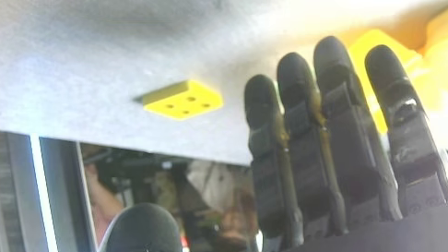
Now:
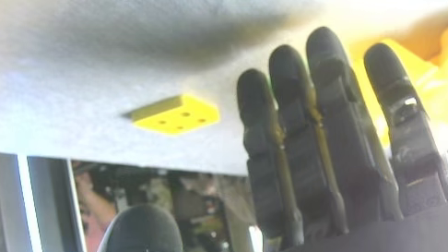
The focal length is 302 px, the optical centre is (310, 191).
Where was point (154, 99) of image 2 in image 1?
[163, 84]
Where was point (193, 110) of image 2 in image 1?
[198, 95]
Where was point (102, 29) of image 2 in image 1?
[121, 18]
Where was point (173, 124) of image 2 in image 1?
[180, 108]
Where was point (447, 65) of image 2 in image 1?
[430, 53]
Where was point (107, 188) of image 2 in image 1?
[113, 179]
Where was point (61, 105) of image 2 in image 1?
[79, 88]
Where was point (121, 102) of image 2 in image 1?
[133, 87]
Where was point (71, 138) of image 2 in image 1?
[86, 121]
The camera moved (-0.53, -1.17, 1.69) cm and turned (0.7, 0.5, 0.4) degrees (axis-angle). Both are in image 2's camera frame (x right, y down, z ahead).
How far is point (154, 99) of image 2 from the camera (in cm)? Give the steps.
In image 1: (163, 84)
Lens distortion: small
Corrected for the turn = (163, 84) rotated by (-0.7, -0.5, -0.4) degrees = (160, 89)
Shift in y = 89 - 99 = -10 px
Pixels from centre = 89 - 191 = -102 px
Depth = (focal length · move down - pixels from centre · move ahead) / shift = (302 · (-1.17) - (-102) · 1.69) / (-10) = (-353.34 - (-172.38)) / (-10) = -180.96 / (-10) = 18.1 cm
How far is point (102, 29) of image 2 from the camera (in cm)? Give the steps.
In image 1: (121, 18)
Lens distortion: small
Corrected for the turn = (121, 18) rotated by (-0.7, -0.5, -0.4) degrees = (117, 23)
Shift in x = 117 - 102 = 15 px
Pixels from centre = 117 - 310 = -193 px
Depth = (focal length · move right - pixels from centre · move ahead) / shift = (302 · (-0.53) - (-193) · 1.69) / 15 = (-160.06 - (-326.17)) / 15 = 166.11 / 15 = 11.1 cm
